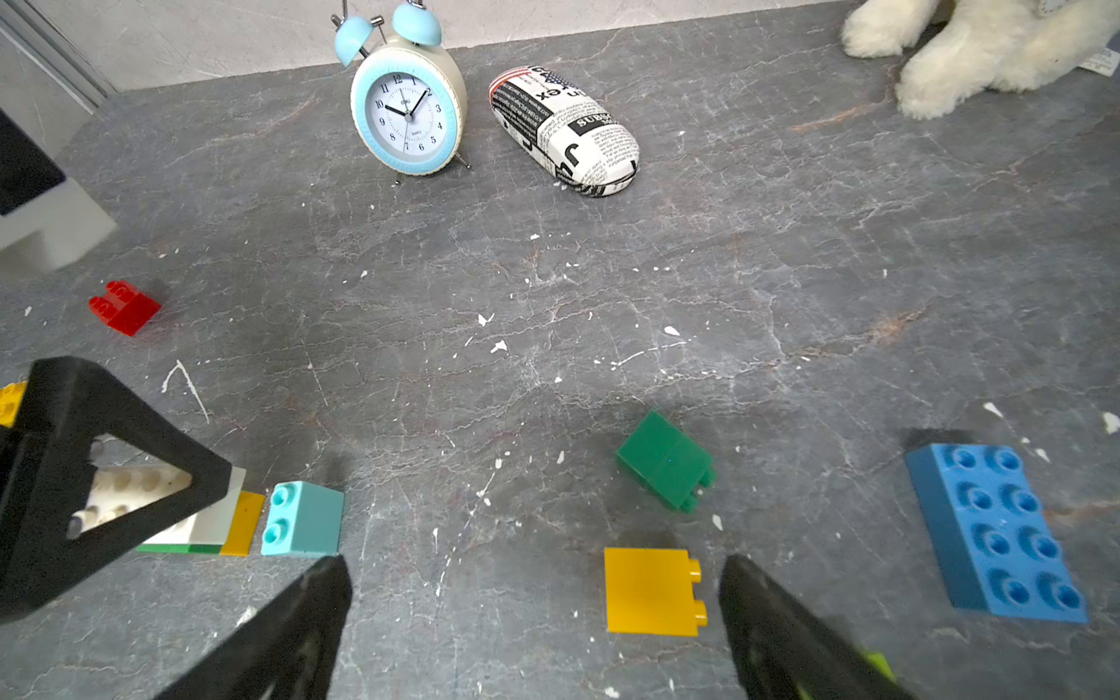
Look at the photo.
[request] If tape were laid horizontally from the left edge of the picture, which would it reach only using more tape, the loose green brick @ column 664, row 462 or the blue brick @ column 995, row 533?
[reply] The blue brick
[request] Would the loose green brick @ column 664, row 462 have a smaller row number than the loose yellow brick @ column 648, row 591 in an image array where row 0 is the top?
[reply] Yes
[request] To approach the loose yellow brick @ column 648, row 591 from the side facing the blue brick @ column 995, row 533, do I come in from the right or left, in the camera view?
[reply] Right
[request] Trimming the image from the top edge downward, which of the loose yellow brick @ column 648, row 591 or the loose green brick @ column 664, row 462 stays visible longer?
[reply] The loose yellow brick
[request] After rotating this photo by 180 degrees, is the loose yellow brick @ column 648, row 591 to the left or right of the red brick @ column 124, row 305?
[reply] Left
